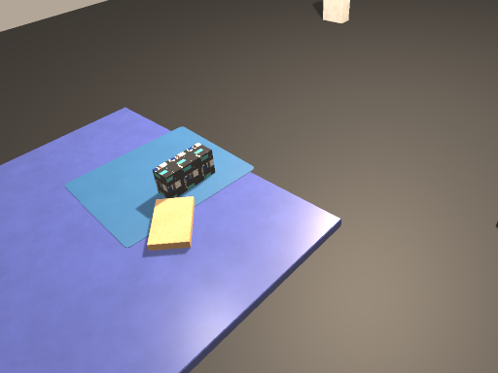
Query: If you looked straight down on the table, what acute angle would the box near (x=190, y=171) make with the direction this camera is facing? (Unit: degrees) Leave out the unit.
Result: 47
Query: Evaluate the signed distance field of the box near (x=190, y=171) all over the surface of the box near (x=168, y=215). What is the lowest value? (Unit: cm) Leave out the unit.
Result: 1.0
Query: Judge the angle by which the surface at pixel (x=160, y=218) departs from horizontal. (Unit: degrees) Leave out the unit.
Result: 0
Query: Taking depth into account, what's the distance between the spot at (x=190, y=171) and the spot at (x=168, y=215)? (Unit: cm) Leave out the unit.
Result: 14.9
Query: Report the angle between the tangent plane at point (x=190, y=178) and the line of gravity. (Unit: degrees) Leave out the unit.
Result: 0
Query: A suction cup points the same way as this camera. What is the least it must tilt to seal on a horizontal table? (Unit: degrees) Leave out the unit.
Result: 51
